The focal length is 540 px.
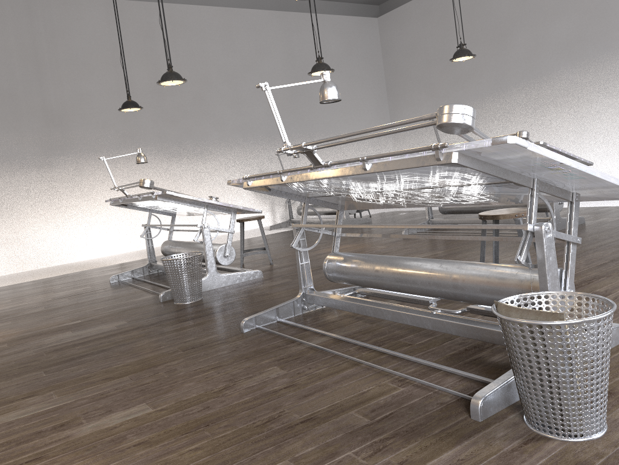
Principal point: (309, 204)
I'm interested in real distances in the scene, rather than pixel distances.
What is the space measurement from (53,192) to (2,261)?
1.28 metres

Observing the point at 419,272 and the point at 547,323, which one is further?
the point at 419,272

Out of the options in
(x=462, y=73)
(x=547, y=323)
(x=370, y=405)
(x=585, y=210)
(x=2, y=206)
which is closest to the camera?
(x=547, y=323)

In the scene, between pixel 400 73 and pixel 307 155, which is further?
pixel 400 73

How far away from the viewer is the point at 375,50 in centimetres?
1252

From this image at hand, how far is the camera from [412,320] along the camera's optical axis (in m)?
2.62

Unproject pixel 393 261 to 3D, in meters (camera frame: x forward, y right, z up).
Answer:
(2.94, 0.46, -0.31)

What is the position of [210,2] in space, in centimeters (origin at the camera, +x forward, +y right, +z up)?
(1086, -202, 408)

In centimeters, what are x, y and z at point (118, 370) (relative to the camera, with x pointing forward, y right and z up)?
(279, -99, -86)

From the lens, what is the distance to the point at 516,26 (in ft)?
31.8

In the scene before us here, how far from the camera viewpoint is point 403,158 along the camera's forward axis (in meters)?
2.04

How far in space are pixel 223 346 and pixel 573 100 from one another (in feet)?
26.8

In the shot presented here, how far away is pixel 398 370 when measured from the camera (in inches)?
89.8

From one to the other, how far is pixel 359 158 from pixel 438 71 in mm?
9786

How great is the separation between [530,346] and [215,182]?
9.00 metres

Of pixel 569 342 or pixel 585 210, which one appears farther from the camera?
pixel 585 210

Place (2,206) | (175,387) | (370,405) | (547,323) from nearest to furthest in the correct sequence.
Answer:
(547,323)
(370,405)
(175,387)
(2,206)

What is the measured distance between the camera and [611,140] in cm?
859

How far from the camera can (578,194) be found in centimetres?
222

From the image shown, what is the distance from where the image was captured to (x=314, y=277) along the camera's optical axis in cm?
467

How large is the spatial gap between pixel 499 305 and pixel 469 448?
435mm

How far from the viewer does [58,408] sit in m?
2.37

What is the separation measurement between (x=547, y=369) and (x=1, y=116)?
883cm
